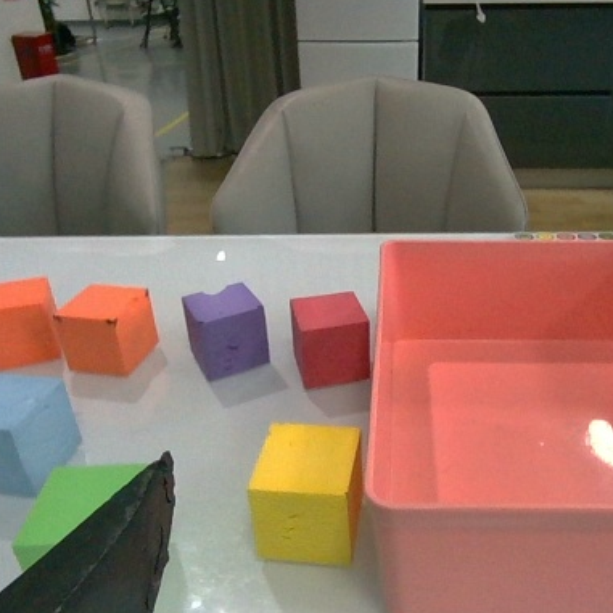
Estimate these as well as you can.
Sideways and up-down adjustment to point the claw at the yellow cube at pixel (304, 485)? 4.2 cm left, 20.0 cm down
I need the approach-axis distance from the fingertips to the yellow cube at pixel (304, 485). about 20.2 cm
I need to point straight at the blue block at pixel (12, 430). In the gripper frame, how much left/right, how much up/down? 24.1 cm left, 20.3 cm down
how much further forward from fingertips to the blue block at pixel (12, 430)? about 25.5 cm
